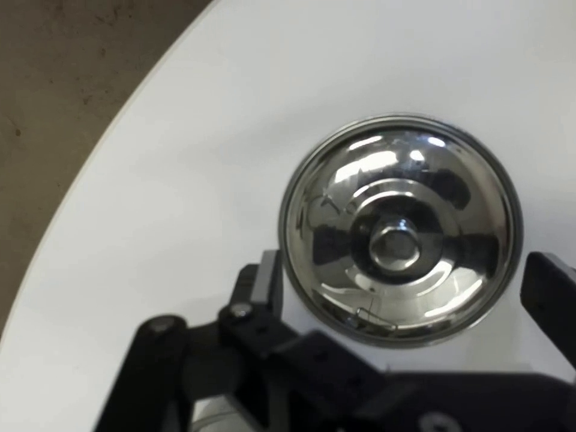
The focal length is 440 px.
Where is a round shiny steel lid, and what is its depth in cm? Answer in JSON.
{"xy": [402, 210], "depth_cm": 17.6}
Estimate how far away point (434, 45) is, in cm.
16.9
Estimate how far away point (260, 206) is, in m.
0.190
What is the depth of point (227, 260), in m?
0.197
